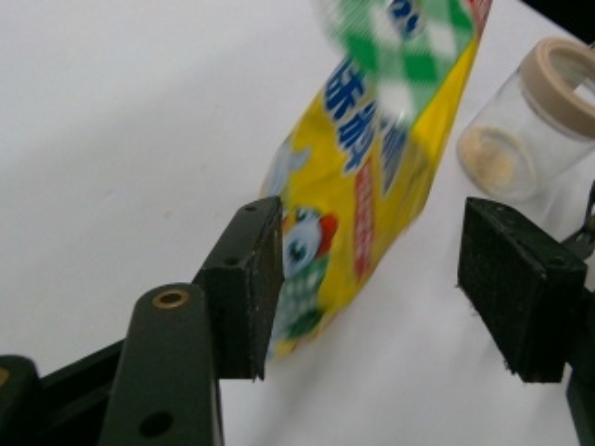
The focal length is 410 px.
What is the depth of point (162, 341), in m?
0.060
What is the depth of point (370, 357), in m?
0.226
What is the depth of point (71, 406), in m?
0.062
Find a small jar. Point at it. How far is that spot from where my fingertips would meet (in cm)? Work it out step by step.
Where the fingertips would meet: at (368, 230), depth: about 11.2 cm
Small jar: at (564, 106), depth: about 24.5 cm
Ahead = object depth - fingertip depth = 24.5 - 11.2 = 13.3 cm
Right of the fingertips: about 13.1 cm
Down from the fingertips: about -7.3 cm
Total distance = sqrt(ahead^2 + right^2 + down^2) = sqrt(13.3^2 + 13.1^2 + (-7.3)^2) = 20.0 cm
